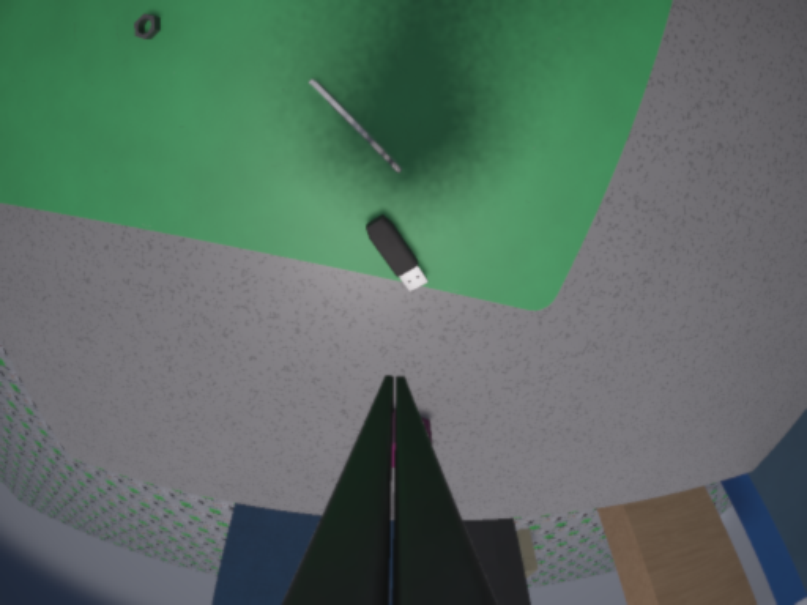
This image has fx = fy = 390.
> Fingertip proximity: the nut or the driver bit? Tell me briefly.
Looks like the driver bit.
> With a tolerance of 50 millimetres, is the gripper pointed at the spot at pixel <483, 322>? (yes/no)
no
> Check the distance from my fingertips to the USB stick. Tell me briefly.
It measures 97 millimetres.
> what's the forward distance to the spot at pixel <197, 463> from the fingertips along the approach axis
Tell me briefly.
Around 104 millimetres to go.
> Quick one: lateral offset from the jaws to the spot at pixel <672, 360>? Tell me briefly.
About 229 millimetres to the right, I think.
